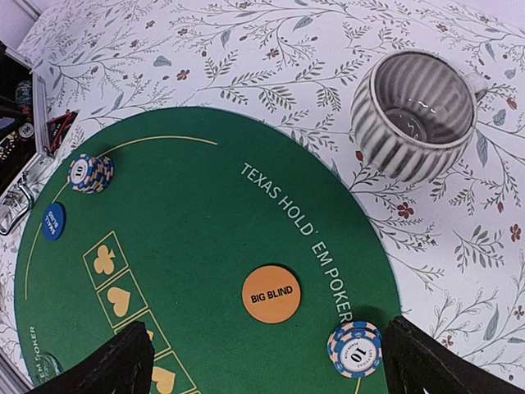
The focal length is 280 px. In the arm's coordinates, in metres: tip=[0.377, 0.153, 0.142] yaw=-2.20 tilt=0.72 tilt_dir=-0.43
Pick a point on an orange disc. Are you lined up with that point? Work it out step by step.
Orange disc: at (271, 289)
Where the gripper would land, going straight down: (294, 300)
Offset right in the picture ≈ -0.019 m
Offset up in the picture ≈ 0.009 m
Picture right, in the arm's axes = (cos(yaw), sin(yaw)) = (cos(-2.20), sin(-2.20)) = (-0.589, -0.808)
Picture up, in the arm's axes = (-sin(yaw), cos(yaw)) = (0.808, -0.589)
Move = offset right · picture right + offset up · picture up = -0.019 · (-0.589, -0.808) + 0.009 · (0.808, -0.589) = (0.018, 0.010) m
Target = tip + move = (0.377, 0.153) + (0.018, 0.010) = (0.395, 0.163) m
Length of the move = √(0.018² + 0.010²) = 0.021 m
Lined up (within 0.02 m)? 0.021 ≥ 0.02, so no
